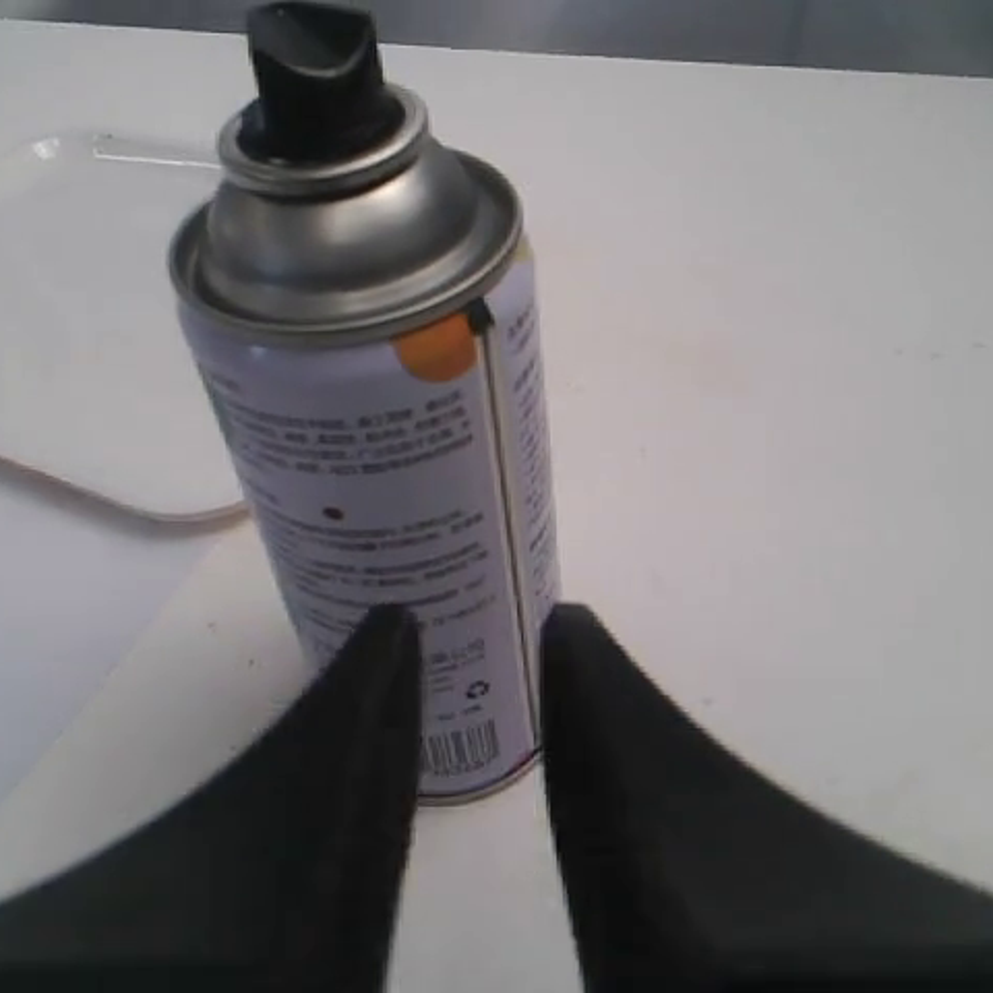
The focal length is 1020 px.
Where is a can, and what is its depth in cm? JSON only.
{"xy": [363, 412], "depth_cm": 15.4}
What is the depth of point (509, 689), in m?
0.213
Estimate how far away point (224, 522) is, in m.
0.316
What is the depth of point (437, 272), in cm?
15.0
